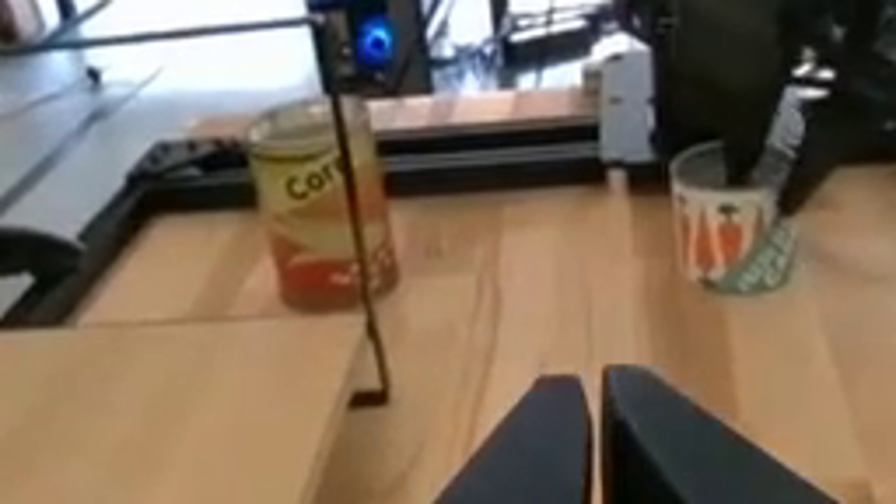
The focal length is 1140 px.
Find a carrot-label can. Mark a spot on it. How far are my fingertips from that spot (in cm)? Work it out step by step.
Where the fingertips would meet: at (584, 420), depth ≈ 11.0 cm
Carrot-label can: at (309, 211), depth ≈ 57.7 cm
Ahead = object depth - fingertip depth = 57.7 - 11.0 = 46.7 cm
Right of the fingertips ≈ -9.6 cm
Down from the fingertips ≈ -2.4 cm
Distance = √(ahead² + right² + down²) = √(46.7² + (-9.6)² + (-2.4)²) = 47.7 cm
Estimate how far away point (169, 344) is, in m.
0.50
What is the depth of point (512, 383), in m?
0.53
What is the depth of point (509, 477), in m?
0.08
